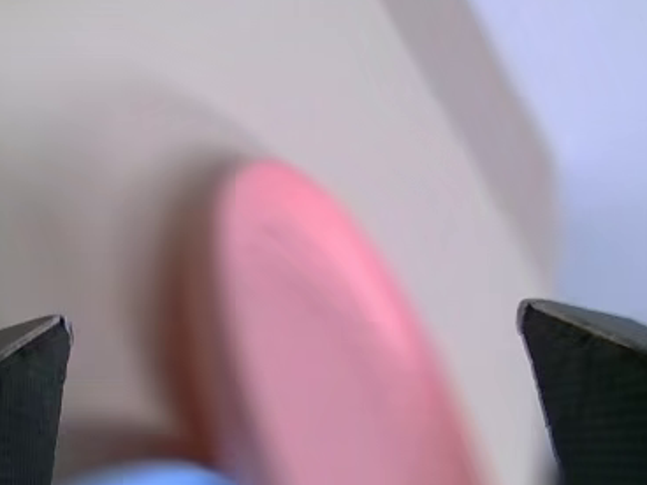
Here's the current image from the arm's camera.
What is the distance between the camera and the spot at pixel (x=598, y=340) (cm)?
9 cm from the camera.
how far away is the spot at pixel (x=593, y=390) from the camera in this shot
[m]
I'd say 0.09 m.
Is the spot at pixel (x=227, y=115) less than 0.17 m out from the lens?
No
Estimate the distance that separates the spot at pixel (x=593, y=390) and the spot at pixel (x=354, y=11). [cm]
Just about 42 cm.
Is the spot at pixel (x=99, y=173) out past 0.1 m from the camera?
Yes
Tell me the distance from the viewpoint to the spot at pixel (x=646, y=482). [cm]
Around 8 cm.
